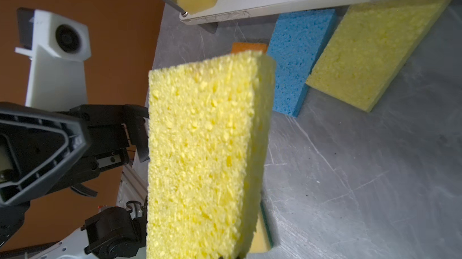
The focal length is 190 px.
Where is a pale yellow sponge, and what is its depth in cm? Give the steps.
Pixel: (381, 30)
Opposite edges: (346, 14), (407, 58)
Span in the image = √((407 − 346)² + (58 − 14)²) = 75 px
True span ≈ 7.9 cm
Depth = focal length × true span ÷ span in the image = 190 × 7.9 ÷ 75 = 20.0 cm
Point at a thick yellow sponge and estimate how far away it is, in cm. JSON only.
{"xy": [212, 97], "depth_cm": 8.4}
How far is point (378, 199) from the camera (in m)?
0.194
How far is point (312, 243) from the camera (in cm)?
23.4
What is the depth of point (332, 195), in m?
0.222
